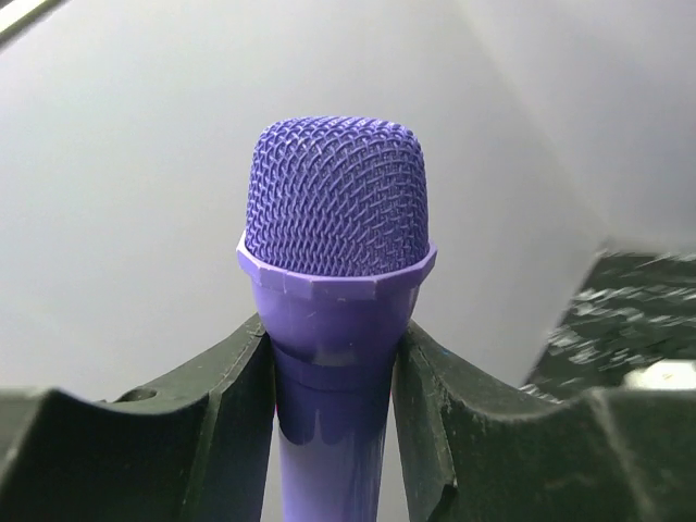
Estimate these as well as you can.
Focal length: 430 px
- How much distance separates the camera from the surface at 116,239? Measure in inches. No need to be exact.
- 21 inches
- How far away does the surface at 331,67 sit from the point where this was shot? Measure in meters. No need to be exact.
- 0.65 meters
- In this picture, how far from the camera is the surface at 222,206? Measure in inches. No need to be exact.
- 23 inches
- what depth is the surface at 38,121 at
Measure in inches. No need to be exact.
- 19 inches
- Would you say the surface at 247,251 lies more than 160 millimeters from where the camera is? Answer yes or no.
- no
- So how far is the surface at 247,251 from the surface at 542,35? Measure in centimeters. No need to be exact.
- 82 centimeters
